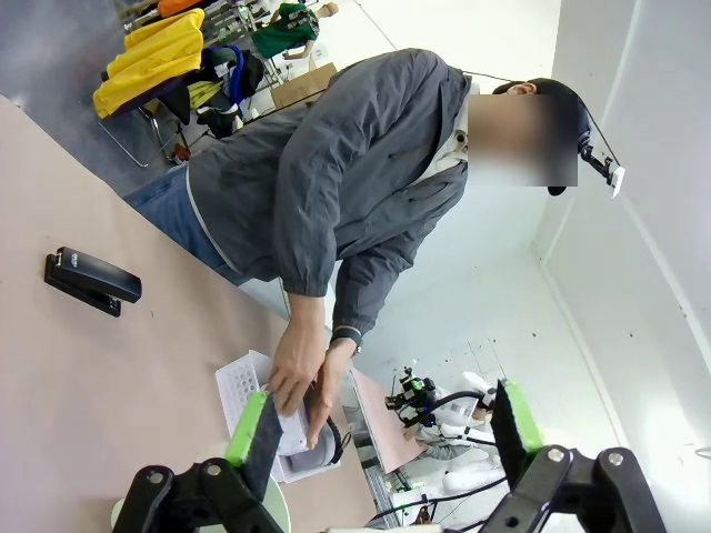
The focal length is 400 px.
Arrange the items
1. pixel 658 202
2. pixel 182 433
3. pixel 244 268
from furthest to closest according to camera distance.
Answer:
pixel 658 202 > pixel 244 268 > pixel 182 433

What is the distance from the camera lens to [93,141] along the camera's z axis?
5.442 ft

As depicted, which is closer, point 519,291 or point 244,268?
point 244,268

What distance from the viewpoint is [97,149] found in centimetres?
167.0

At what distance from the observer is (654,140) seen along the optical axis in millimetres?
1506

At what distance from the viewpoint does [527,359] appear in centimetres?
321.8

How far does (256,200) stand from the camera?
0.763m

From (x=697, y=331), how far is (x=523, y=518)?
2345 millimetres

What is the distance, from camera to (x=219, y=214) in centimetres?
76.9

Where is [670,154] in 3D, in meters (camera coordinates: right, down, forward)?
(1.488, -0.559, 1.430)

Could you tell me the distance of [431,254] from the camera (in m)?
3.358

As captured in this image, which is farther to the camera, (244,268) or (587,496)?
(244,268)

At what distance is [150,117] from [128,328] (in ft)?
7.936

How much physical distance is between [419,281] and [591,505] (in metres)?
3.577

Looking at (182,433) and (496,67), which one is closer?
(182,433)

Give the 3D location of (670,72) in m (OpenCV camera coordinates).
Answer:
(1.371, -0.873, 1.202)

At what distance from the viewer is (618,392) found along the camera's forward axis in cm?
264.0

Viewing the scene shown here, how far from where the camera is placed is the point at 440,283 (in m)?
3.714

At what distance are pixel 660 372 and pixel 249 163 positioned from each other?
8.709 feet

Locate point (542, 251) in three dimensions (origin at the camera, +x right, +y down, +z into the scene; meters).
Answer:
(1.699, -0.194, 3.398)

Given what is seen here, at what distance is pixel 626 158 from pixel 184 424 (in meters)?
2.314

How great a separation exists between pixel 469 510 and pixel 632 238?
222.4 cm

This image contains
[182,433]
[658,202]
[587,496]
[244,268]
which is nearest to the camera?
[587,496]
